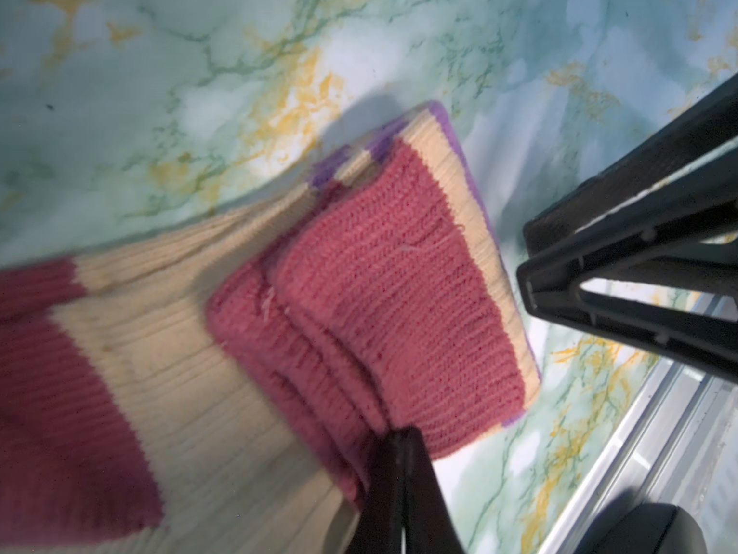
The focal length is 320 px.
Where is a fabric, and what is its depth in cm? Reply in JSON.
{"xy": [370, 317], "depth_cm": 7.9}
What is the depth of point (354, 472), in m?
0.085
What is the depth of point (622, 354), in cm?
14.9
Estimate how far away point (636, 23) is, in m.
0.136
